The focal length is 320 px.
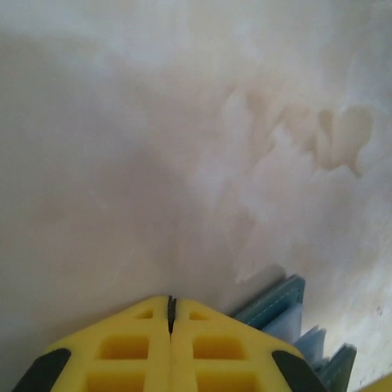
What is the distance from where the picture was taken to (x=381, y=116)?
14.2 cm

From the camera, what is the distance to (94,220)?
7.3 cm

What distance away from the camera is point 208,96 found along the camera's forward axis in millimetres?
84

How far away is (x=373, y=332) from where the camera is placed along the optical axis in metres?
0.21

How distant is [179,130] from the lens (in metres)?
0.08

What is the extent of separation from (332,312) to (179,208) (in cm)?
11.7

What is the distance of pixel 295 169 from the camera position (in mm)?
114

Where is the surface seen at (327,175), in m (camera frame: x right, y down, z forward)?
(0.051, -0.008, 0.128)

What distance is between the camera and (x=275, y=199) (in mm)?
112

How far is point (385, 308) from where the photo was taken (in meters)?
0.21

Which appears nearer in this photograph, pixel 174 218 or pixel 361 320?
pixel 174 218

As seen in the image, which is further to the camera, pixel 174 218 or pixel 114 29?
pixel 174 218

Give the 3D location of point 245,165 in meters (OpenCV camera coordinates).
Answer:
(0.015, -0.009, 0.099)

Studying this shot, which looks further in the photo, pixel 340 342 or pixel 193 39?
pixel 340 342

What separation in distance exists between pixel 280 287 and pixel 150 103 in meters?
0.09

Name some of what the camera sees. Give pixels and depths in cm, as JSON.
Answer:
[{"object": "card holder", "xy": [276, 298], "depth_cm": 12.0}]

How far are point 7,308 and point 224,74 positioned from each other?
0.08m

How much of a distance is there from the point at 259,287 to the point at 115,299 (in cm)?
5.8
